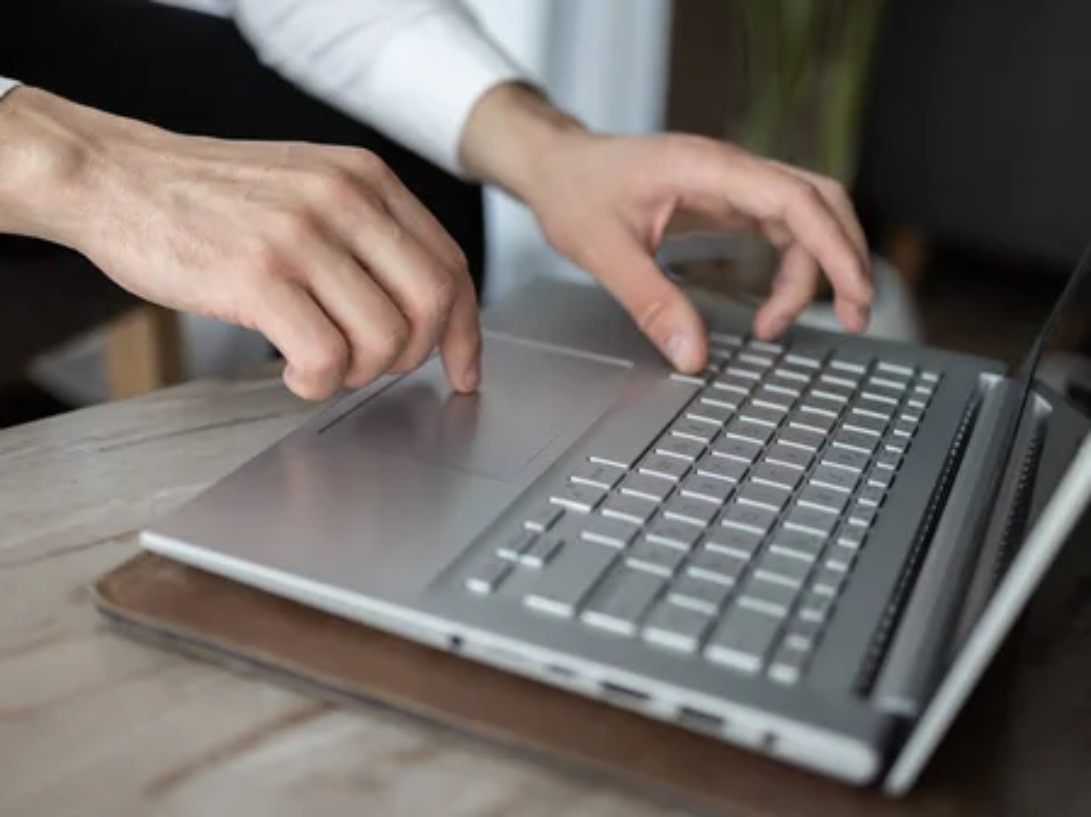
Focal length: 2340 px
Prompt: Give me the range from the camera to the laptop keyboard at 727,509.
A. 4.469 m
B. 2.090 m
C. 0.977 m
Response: C.

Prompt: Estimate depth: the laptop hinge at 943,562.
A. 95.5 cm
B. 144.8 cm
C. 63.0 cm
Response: A.

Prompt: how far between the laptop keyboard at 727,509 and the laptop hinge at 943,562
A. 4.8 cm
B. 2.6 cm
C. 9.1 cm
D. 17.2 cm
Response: C.

